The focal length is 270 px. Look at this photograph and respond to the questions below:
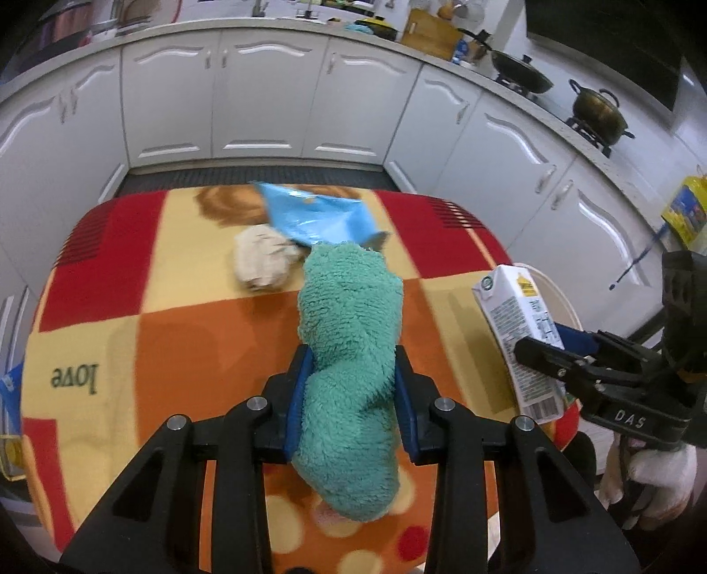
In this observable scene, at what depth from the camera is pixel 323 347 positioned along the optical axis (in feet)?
0.362

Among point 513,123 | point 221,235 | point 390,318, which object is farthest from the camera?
point 513,123

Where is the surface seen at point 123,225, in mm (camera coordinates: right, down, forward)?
(-243, -68, 211)

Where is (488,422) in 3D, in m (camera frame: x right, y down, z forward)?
(0.044, 0.042, 0.071)

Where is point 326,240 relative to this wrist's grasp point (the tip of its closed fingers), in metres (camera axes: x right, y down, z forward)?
(-0.018, -0.073, 0.077)

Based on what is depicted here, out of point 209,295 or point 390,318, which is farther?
point 209,295

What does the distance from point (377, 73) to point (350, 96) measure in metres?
0.178

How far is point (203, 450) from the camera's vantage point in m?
0.061

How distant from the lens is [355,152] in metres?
1.329

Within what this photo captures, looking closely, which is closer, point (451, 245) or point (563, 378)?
point (563, 378)

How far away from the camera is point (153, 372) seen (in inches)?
5.90

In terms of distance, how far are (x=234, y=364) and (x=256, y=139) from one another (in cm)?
126.3

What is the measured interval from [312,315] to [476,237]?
32.1 cm

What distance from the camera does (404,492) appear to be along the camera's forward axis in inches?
5.71

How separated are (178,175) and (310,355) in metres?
1.360

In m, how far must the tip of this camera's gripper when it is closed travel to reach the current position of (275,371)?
0.075

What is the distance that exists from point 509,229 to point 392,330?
0.831 m

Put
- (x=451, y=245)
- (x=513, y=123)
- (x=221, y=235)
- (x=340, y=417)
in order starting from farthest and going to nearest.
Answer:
(x=513, y=123) → (x=451, y=245) → (x=221, y=235) → (x=340, y=417)

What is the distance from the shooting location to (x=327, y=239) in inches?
8.19

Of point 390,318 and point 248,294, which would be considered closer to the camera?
point 390,318

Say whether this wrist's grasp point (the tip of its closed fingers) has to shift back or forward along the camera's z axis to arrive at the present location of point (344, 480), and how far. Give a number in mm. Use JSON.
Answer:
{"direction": "back", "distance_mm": 48}

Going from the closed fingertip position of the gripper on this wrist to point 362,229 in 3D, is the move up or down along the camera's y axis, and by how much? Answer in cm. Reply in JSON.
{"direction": "up", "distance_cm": 7.9}

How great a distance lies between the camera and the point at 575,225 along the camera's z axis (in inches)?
20.69

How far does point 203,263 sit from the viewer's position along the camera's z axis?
216mm

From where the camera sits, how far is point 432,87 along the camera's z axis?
3.084 ft

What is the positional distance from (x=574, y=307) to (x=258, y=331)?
0.768m

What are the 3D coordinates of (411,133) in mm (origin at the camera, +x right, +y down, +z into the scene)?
(299, -758, 1147)
